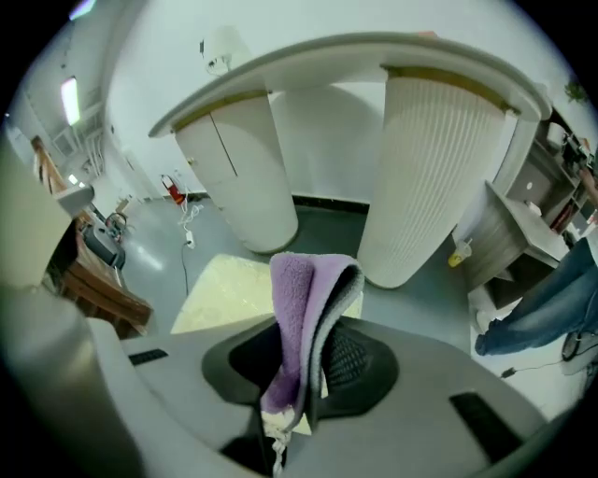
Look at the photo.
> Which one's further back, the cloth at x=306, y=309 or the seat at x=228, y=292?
the seat
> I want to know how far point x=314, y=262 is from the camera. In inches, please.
roughly 3.5in
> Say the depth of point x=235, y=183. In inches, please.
roughly 18.4in
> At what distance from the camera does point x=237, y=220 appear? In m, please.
roughly 0.614m
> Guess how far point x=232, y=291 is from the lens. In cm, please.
roughly 23.8cm
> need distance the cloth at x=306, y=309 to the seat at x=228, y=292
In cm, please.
roughly 21.4cm
